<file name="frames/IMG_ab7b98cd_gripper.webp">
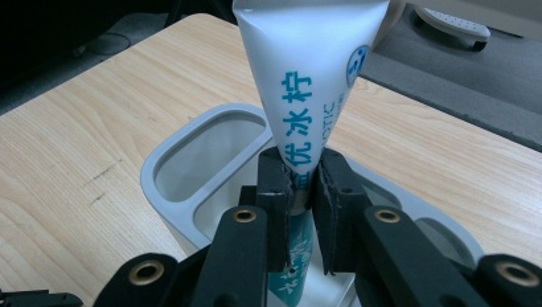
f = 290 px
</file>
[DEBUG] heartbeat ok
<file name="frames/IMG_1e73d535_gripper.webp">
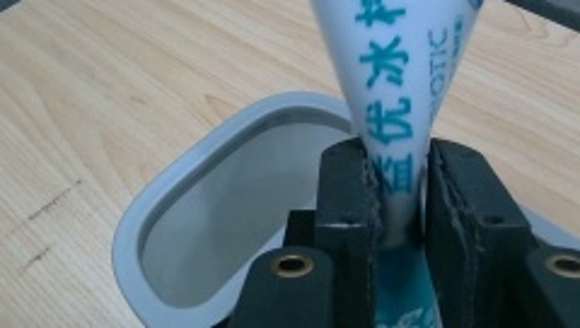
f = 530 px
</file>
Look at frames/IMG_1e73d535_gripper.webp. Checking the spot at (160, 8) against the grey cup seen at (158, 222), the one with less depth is the grey cup seen at (158, 222).
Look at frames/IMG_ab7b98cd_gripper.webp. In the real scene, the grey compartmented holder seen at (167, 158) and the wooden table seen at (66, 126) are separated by 22.3 centimeters, point to point.
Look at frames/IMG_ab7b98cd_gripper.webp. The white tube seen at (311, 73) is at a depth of 7.4 centimeters.
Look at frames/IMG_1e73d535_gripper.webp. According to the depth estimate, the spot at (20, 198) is 27.5 centimeters from the camera.
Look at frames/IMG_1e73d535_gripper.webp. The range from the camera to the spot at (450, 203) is 8.3 centimeters.
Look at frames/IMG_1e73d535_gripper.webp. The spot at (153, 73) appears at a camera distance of 32.0 centimeters.
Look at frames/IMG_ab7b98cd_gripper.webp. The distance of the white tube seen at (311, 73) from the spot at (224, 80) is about 29.7 centimeters.
